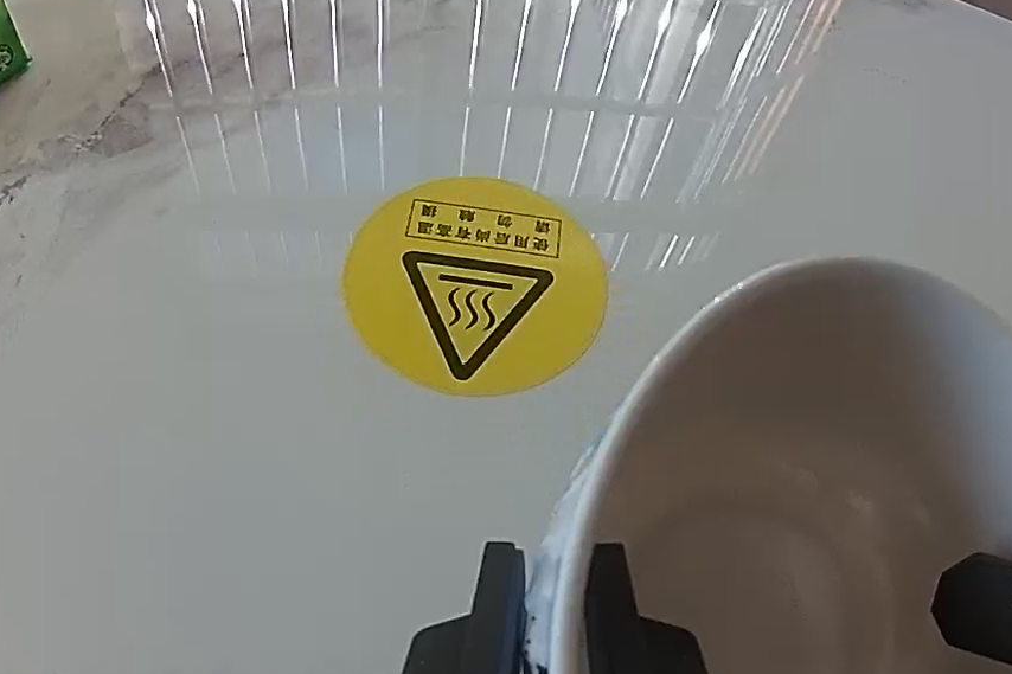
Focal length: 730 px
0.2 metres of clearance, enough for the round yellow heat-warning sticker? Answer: Yes.
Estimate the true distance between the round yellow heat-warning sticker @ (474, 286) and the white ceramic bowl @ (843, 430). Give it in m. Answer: 0.164 metres.
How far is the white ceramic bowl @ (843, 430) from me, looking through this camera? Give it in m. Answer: 0.136 metres.
